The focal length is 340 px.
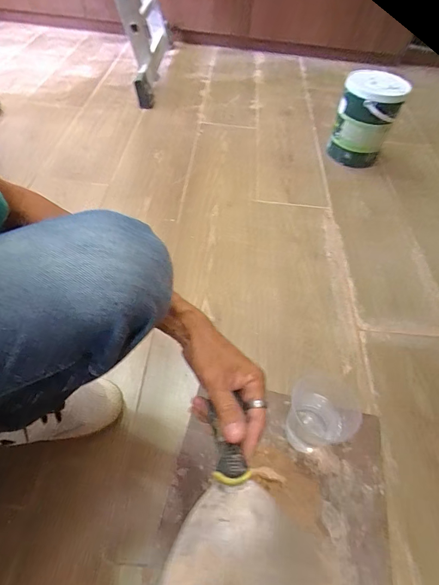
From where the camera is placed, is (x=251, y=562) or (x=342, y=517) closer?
(x=251, y=562)

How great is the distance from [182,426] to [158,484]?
0.302 ft

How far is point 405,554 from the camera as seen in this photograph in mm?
473

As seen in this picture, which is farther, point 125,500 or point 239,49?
point 239,49

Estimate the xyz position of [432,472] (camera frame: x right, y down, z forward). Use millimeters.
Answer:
(338, 286, 545)

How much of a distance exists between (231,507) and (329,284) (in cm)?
59.0

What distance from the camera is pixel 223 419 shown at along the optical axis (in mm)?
313

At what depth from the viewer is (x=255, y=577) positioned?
254mm

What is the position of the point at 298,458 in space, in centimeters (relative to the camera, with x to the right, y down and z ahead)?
(12.4, 26.0, 53.8)

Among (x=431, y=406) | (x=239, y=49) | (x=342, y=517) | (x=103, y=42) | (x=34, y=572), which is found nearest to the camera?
(x=34, y=572)

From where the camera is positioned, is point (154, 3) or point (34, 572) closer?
point (34, 572)

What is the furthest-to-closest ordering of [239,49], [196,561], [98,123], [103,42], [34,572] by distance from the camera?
[239,49], [103,42], [98,123], [34,572], [196,561]

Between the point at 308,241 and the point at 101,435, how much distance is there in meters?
0.64

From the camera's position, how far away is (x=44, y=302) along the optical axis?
0.747 feet

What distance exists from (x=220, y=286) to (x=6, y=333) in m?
0.53

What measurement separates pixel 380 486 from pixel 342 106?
1.07 meters

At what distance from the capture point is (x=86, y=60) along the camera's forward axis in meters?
1.49

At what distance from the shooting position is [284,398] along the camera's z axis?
59.7 centimetres

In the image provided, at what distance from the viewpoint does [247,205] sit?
945 mm

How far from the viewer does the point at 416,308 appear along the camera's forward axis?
0.77 m

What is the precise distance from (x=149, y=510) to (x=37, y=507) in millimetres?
154

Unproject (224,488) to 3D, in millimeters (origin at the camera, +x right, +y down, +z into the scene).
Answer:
(4, 167, 292)

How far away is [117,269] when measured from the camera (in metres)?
0.23
